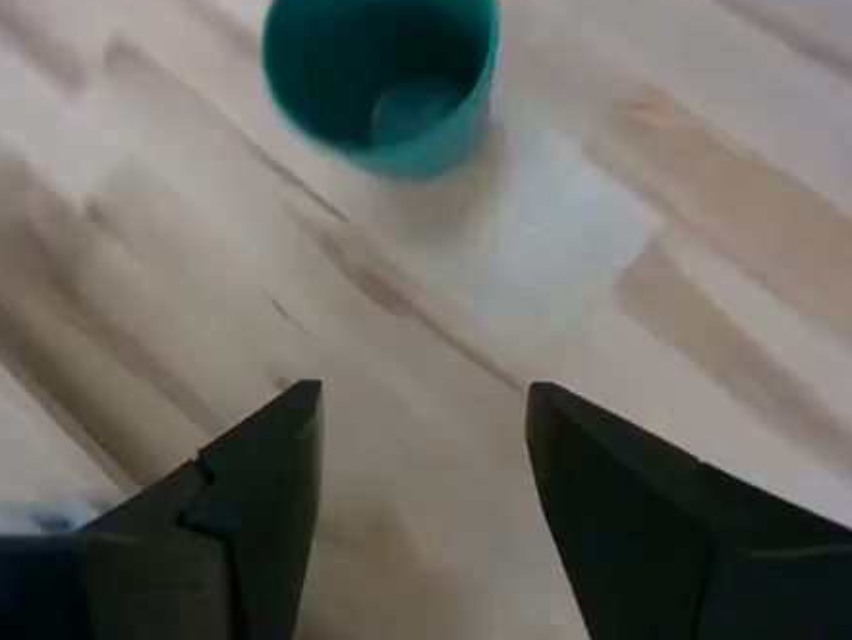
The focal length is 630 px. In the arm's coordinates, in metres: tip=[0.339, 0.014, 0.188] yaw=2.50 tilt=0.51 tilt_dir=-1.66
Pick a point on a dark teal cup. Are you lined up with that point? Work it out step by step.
Dark teal cup: at (379, 33)
Where the gripper would land: (508, 371)
Error right in the image: about -0.046 m
Error up in the image: about 0.142 m
Image right, in the arm's axes = (cos(yaw), sin(yaw)) = (cos(2.50), sin(2.50)) = (-0.801, 0.598)
Image up, in the arm's axes = (-sin(yaw), cos(yaw)) = (-0.598, -0.801)
Move = error right * image right + error up * image up = -0.046 * (-0.801, 0.598) + 0.142 * (-0.598, -0.801) = (-0.048, -0.141) m
Target = tip + move = (0.339, 0.014) + (-0.048, -0.141) = (0.291, -0.127) m
Length of the move = sqrt((-0.048)^2 + (-0.141)^2) = 0.149 m
Lined up (within 0.02 m)? 0.149 >= 0.02, so no
